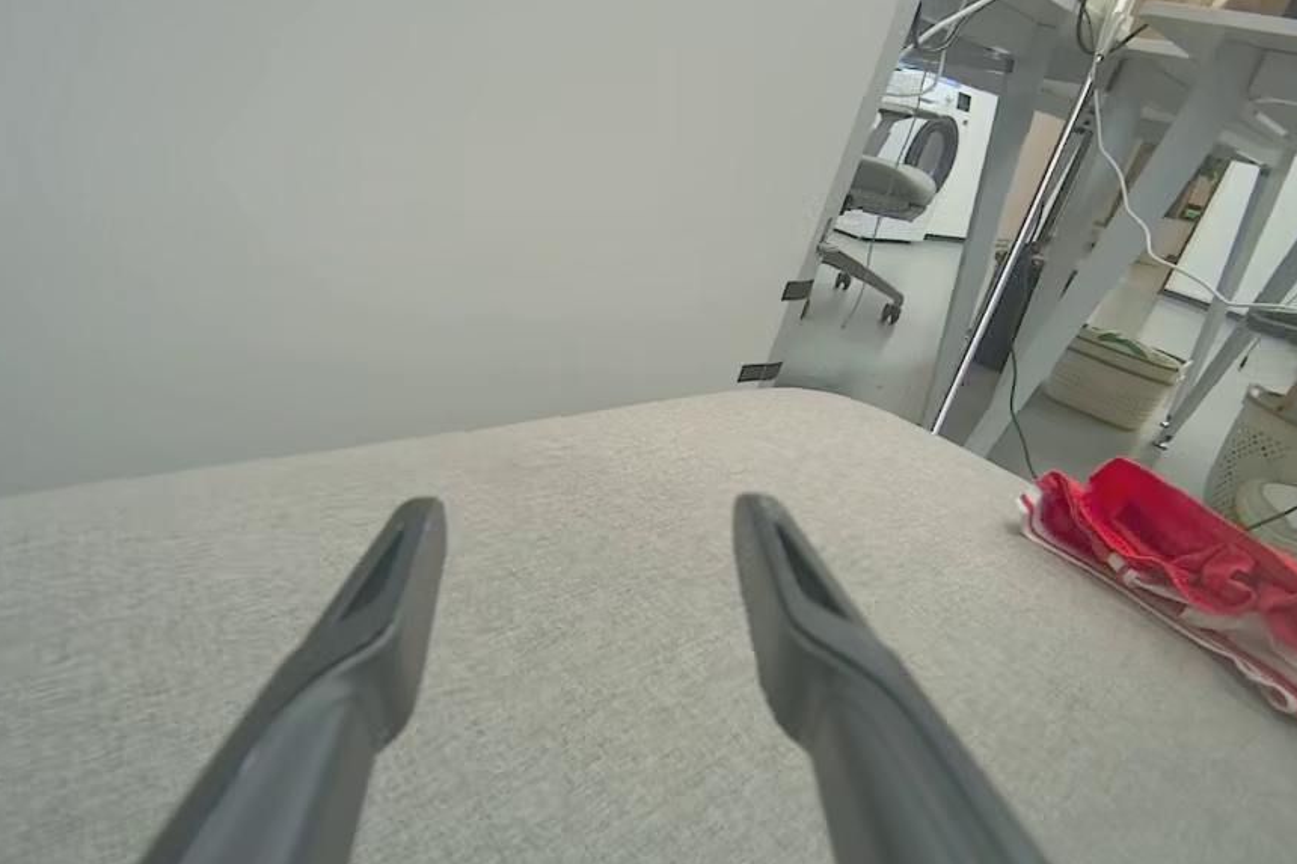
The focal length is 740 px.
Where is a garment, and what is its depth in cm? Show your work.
Location: (1240, 599)
Opposite edges: (1214, 654), (1280, 553)
Apparent size = √((1280 - 1214)² + (654 - 553)²) = 121 px
Actual size ≈ 5.4 cm
Depth = focal length × actual size / apparent size = 740 × 5.4 / 121 = 33.0 cm
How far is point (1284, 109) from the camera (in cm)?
88.9
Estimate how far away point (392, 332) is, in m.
0.552
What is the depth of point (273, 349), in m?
0.511
